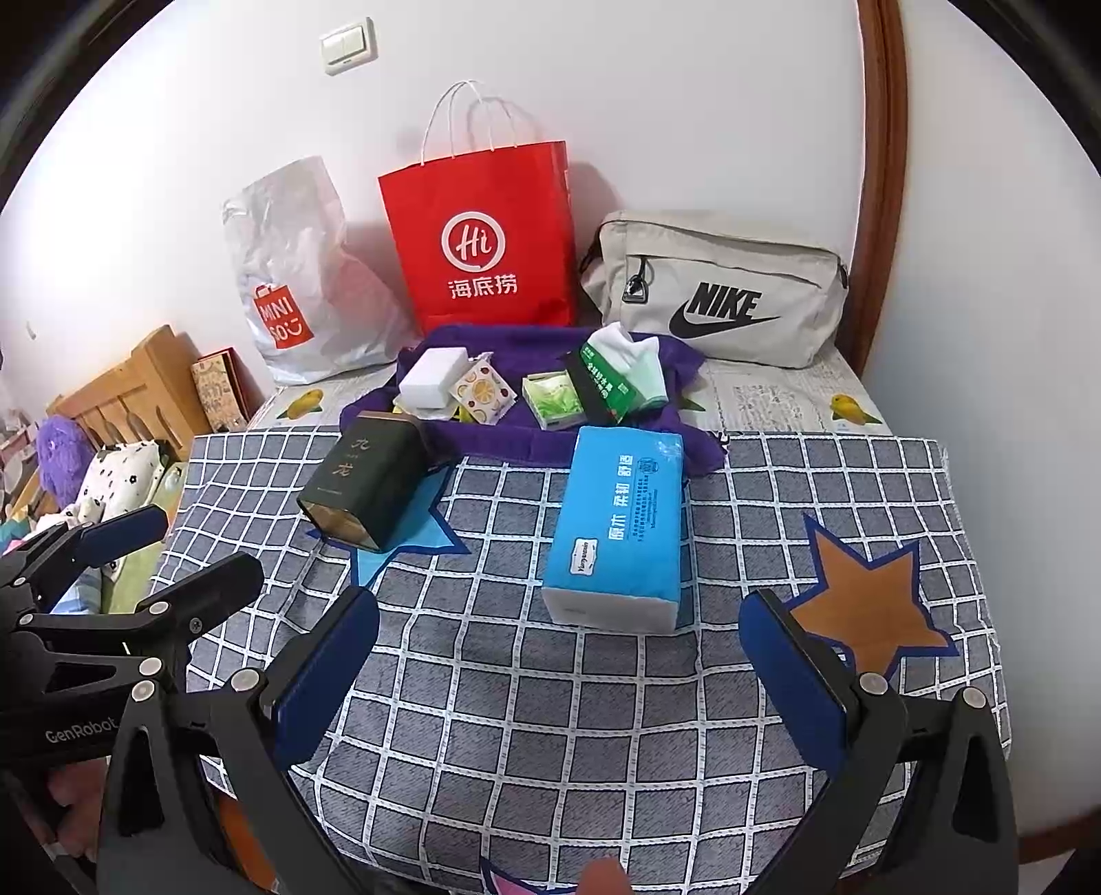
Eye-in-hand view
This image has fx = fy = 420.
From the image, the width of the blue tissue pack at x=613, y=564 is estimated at 3.3 in.
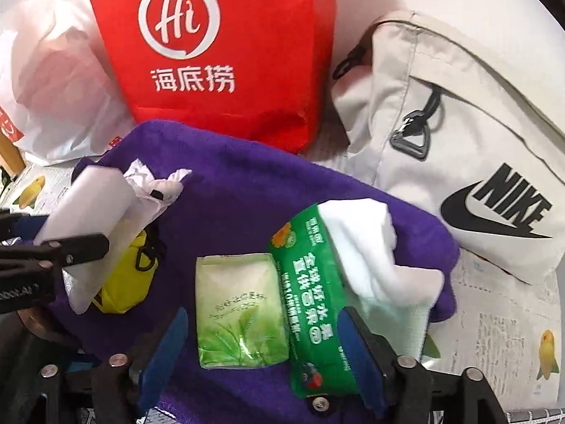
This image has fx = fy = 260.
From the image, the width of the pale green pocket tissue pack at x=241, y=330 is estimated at 2.1 in.
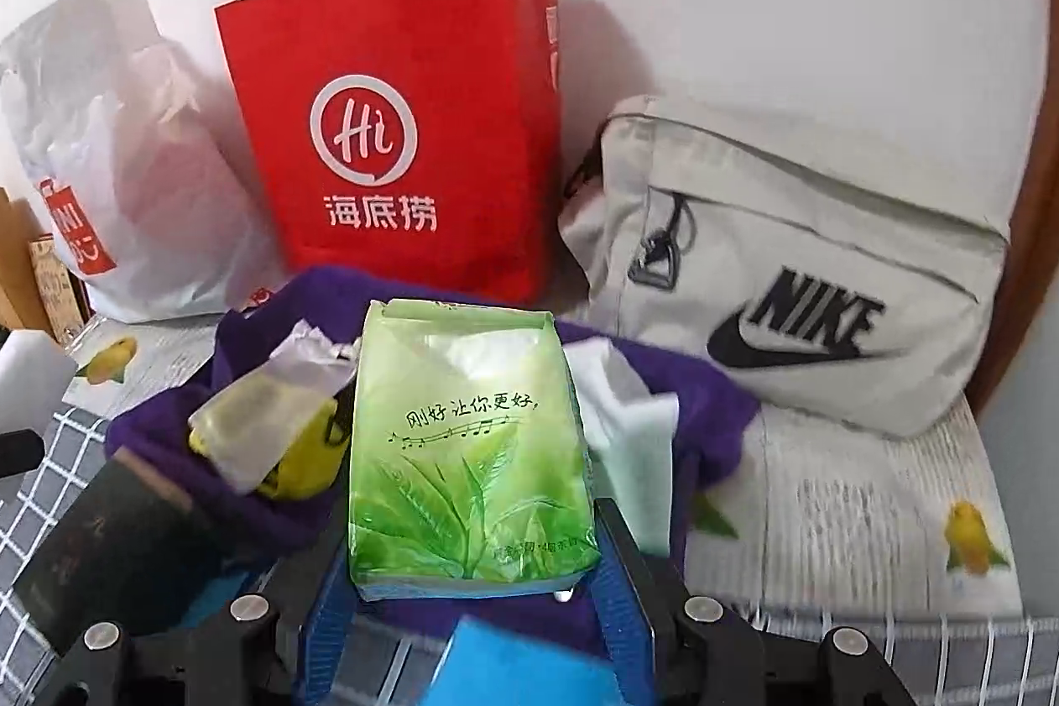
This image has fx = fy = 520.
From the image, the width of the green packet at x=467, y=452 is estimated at 2.1 in.
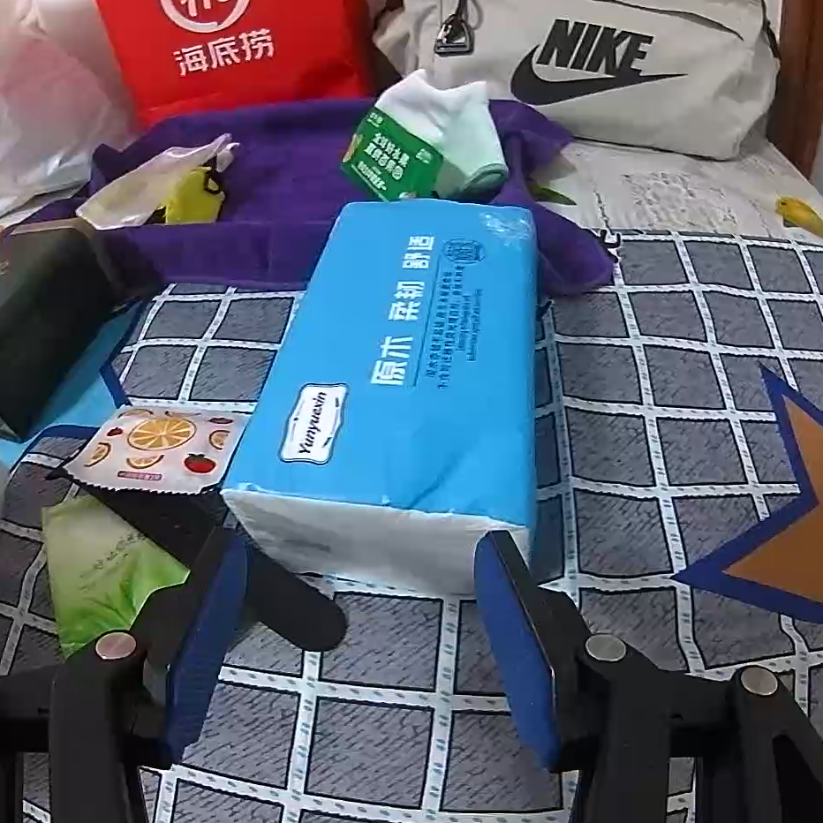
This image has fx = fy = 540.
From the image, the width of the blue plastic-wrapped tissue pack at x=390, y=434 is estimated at 3.3 in.
